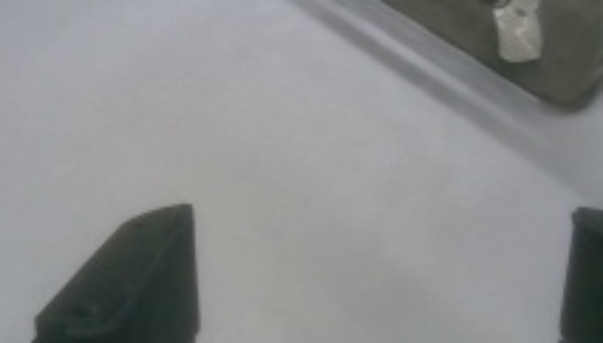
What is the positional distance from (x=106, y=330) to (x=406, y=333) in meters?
0.13

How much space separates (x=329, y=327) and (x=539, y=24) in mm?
119

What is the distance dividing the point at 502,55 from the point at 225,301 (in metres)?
0.13

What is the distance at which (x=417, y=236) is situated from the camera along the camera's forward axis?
7.89 inches

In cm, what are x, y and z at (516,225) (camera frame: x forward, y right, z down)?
(19.8, 7.1, 1.8)

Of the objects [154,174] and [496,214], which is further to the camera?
[154,174]

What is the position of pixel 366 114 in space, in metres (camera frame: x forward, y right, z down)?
(0.232, 0.025, -0.021)

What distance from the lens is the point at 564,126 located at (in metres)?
0.22

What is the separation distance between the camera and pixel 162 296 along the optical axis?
0.08m

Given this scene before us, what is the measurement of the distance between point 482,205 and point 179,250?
0.14 m

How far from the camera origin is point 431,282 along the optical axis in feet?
0.63

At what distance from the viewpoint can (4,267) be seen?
0.21 meters

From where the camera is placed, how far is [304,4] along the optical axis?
0.27 m

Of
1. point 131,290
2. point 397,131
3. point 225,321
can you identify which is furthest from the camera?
point 397,131

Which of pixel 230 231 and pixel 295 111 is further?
pixel 295 111

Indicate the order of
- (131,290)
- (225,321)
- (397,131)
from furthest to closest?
(397,131) > (225,321) > (131,290)

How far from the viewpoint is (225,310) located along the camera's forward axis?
0.639 feet

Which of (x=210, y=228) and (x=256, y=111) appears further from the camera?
(x=256, y=111)

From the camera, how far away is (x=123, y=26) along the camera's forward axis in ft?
0.91

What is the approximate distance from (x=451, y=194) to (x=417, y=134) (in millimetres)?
28

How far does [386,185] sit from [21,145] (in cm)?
14.3

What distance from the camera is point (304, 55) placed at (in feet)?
0.83

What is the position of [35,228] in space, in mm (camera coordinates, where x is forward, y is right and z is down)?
(222, -95, 20)
